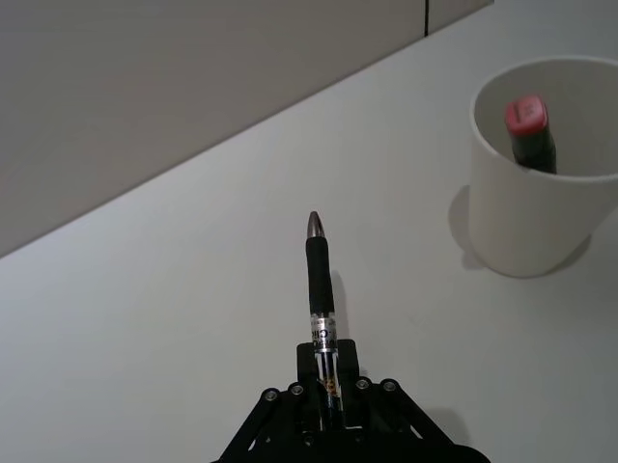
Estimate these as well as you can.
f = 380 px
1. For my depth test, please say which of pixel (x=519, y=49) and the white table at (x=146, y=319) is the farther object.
Pixel (x=519, y=49).
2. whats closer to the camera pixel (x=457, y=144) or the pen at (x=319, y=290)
The pen at (x=319, y=290).
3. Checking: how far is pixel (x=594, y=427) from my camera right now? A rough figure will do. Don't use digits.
Nineteen centimetres.
